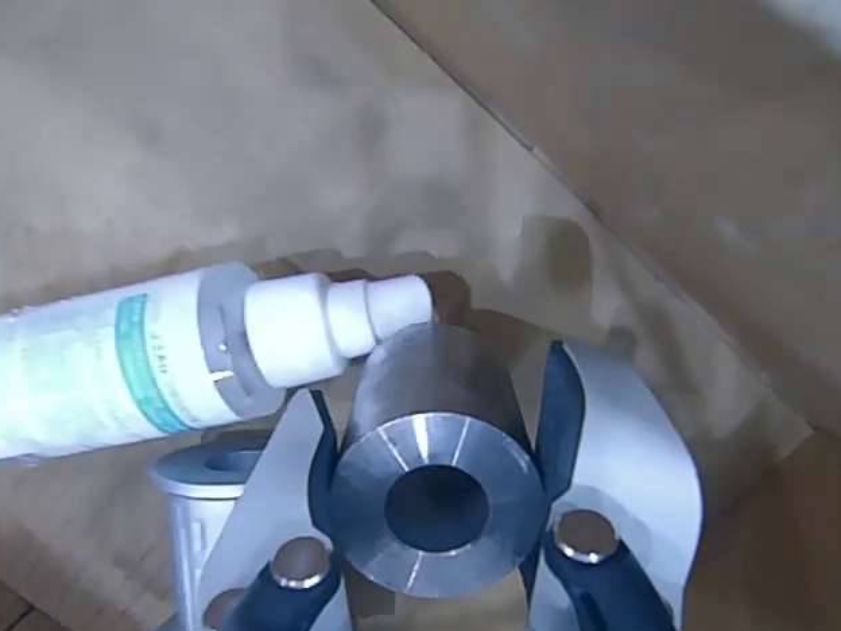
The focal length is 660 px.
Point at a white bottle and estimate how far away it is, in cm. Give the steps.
Location: (196, 349)
Endpoints: (147, 283), (175, 431)
Span in the image = sqrt((175 - 147)^2 + (431 - 283)^2) = 151 px
True span: about 3.7 cm
Depth = focal length * true span / span in the image = 660 * 3.7 / 151 = 16.2 cm
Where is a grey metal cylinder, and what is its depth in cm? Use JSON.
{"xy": [435, 487], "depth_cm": 10.4}
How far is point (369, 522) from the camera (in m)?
0.103
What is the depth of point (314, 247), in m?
0.181
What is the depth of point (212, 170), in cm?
17.5
